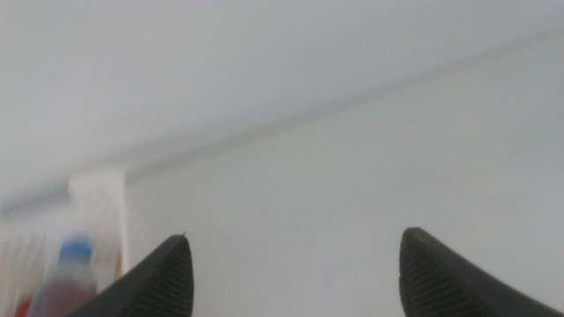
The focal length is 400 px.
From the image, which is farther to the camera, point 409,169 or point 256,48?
point 409,169

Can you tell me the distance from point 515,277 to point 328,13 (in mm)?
349

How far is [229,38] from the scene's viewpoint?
1.420 feet

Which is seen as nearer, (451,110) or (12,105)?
(12,105)

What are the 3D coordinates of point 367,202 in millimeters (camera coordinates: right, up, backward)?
(106, -55, -492)

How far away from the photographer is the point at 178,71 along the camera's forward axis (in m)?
0.45

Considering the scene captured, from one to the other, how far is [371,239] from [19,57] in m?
0.41

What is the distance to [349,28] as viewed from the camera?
475 millimetres

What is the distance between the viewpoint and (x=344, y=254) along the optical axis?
0.46 metres

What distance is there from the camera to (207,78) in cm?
47.0

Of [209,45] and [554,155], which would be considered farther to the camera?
[554,155]

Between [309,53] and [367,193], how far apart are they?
18.7 centimetres

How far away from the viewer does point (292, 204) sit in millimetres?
504

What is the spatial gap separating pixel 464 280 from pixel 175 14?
0.37 m

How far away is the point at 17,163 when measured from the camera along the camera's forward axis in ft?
1.57

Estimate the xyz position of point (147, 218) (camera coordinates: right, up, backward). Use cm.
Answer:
(-17.5, -7.9, -52.3)

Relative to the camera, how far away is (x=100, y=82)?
0.43 meters

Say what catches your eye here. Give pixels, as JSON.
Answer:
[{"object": "bottle", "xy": [72, 273]}]
